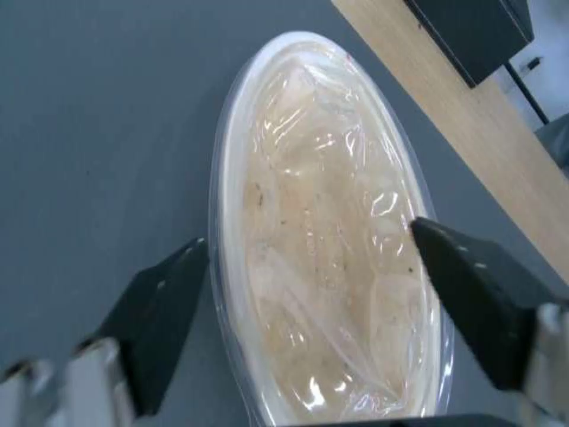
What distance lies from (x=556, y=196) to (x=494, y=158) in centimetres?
22.0

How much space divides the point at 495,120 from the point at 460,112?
0.391 ft

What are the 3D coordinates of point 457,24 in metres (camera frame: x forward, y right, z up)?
(0.449, 0.265, 0.228)

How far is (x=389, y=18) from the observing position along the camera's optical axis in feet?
1.35

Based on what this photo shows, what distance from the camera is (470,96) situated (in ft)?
1.60

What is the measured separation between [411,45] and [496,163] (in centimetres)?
20.4

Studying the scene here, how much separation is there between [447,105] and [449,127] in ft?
0.12

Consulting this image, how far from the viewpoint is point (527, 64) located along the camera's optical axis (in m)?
2.14

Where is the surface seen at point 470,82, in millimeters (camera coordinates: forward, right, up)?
(490, 310, 174)

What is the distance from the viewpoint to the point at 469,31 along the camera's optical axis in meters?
0.45

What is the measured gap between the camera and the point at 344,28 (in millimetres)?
331

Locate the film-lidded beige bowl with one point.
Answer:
(320,238)

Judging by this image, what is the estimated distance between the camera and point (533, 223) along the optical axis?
47.8 cm

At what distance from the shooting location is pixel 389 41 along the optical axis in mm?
395

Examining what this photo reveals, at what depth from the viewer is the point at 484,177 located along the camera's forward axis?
0.43m
